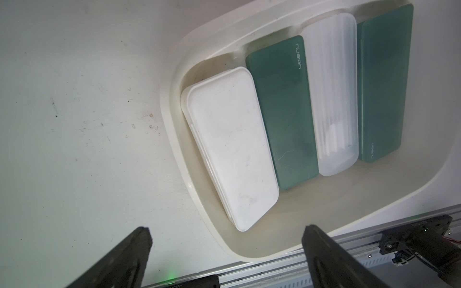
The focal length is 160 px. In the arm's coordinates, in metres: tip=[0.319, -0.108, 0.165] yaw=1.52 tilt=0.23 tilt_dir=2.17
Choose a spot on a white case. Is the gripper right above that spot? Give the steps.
White case: at (220, 104)
Spot straight below the gripper: (212, 156)
Offset right in the image ≈ 0.011 m
Offset up in the image ≈ 0.058 m
Image right, in the arm's axes = (cos(yaw), sin(yaw)) = (cos(1.52), sin(1.52)) = (0.051, 0.999)
Image up, in the arm's axes = (-sin(yaw), cos(yaw)) = (-0.999, 0.051)
Move = offset right × image right + offset up × image up = 0.011 × (0.051, 0.999) + 0.058 × (-0.999, 0.051) = (-0.057, 0.014) m
New position = tip + move = (0.319, -0.108) + (-0.057, 0.014) = (0.262, -0.094) m
Length of the move = √((-0.057)² + 0.014²) = 0.059 m
Lined up (within 0.02 m)? 0.059 ≥ 0.02, so no
